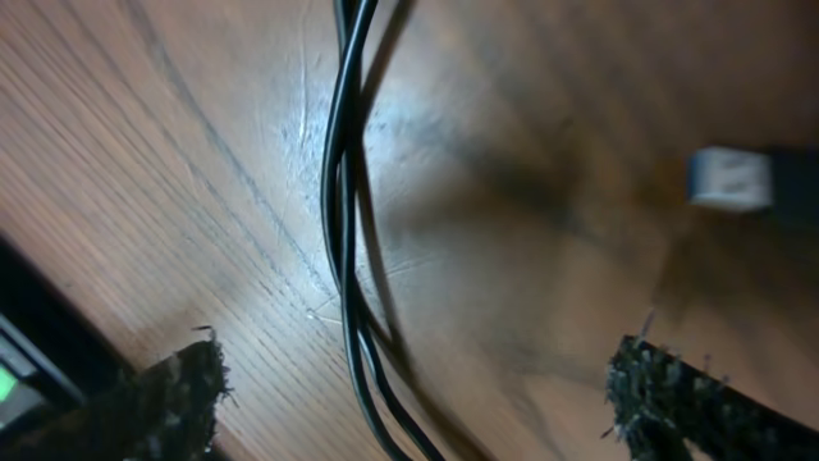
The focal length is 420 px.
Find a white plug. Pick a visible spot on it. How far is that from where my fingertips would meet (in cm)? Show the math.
Where the fingertips would meet: pixel (404, 381), depth ≈ 9.5 cm
White plug: pixel (730, 172), depth ≈ 9.3 cm
Ahead = object depth - fingertip depth = 9.3 - 9.5 = -0.2 cm
Right of the fingertips ≈ 7.4 cm
Down from the fingertips ≈ -4.8 cm
Distance = sqrt(ahead^2 + right^2 + down^2) = sqrt((-0.2)^2 + 7.4^2 + (-4.8)^2) = 8.8 cm
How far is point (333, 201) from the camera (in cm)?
12.8
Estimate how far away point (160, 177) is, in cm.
14.8
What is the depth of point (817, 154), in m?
0.090
